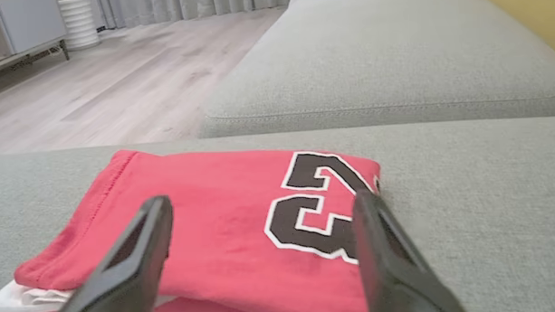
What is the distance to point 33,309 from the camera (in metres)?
0.222

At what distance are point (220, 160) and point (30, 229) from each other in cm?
16.4

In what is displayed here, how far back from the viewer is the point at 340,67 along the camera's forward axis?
0.675 meters

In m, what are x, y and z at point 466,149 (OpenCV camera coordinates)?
(0.152, -0.005, 0.367)

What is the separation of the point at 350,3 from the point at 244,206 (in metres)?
0.934

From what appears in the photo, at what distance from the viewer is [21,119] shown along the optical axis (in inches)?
75.63

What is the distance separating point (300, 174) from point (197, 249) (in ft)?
0.275

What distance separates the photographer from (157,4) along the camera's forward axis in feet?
12.534

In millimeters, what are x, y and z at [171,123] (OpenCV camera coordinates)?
(-383, -117, 1599)

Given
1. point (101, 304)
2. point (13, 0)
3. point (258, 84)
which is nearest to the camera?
point (101, 304)

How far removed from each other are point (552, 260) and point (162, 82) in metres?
2.047

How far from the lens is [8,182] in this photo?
17.11 inches

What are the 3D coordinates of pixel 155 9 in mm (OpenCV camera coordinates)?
(-1055, -1264, 3838)

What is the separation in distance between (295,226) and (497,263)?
110mm

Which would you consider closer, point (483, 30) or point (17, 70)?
point (483, 30)

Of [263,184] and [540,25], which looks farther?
[540,25]

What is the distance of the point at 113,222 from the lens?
27.5 cm

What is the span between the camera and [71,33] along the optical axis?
10.415 feet

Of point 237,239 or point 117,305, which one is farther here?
point 237,239

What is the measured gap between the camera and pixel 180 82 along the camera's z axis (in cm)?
207.1

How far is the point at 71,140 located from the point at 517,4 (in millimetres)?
1429

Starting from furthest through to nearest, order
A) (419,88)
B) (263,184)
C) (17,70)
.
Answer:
(17,70)
(419,88)
(263,184)

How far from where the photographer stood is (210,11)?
148.54 inches
